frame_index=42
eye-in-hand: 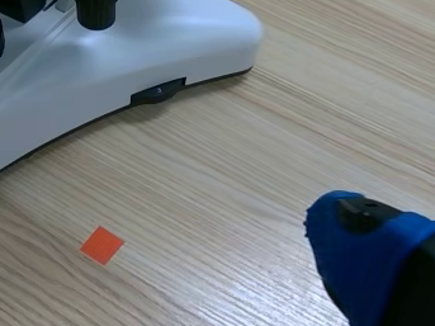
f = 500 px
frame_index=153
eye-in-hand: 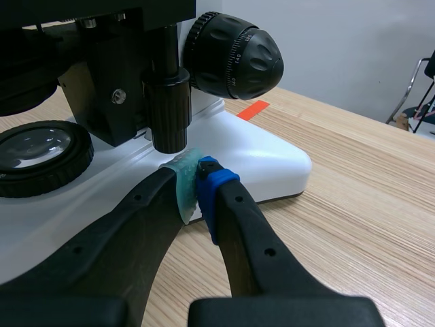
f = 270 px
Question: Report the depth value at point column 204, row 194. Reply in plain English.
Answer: In camera coordinates, point column 204, row 194 has a depth of 11.2 centimeters.

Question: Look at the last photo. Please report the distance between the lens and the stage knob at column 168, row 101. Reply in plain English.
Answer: From where the picture was taken, the stage knob at column 168, row 101 is about 14.0 centimeters away.

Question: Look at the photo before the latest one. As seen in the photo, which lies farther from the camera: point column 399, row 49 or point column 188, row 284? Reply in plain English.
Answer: Of point column 399, row 49 and point column 188, row 284, the one sitting further away is point column 399, row 49.

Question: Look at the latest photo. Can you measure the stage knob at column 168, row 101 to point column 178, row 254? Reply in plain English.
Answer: The 3D distance between the stage knob at column 168, row 101 and point column 178, row 254 comes to 12.3 centimeters.

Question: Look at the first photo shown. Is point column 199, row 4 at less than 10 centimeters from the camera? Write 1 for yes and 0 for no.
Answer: 0

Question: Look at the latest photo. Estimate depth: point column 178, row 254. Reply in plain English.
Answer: The scene depth at point column 178, row 254 is 20.6 centimeters.

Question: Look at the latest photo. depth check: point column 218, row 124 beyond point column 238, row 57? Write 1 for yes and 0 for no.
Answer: 1

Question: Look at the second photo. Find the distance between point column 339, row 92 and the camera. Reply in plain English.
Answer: As far as I can tell, point column 339, row 92 is 119.8 centimeters from the camera.

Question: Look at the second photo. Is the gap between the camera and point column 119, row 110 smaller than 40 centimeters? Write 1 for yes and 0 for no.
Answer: 1

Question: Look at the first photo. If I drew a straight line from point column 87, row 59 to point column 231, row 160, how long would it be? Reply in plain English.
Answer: Measured in 3D, the distance from point column 87, row 59 to point column 231, row 160 is 11.6 centimeters.

